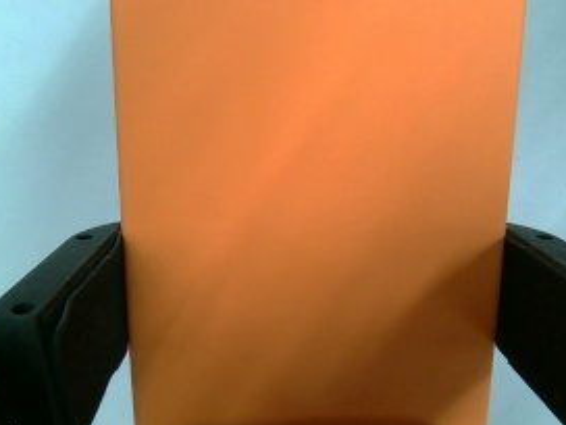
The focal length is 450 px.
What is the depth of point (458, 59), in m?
0.08
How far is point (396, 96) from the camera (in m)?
0.08
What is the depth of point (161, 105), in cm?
7.8
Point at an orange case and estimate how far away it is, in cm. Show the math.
Pixel: (315, 111)
Edges: (125, 250), (500, 250)
Size in the image = 500 - 125 = 375 px
Physical size ≈ 6.9 cm
Depth = focal length × physical size / size in the image = 450 × 6.9 / 375 = 8.3 cm
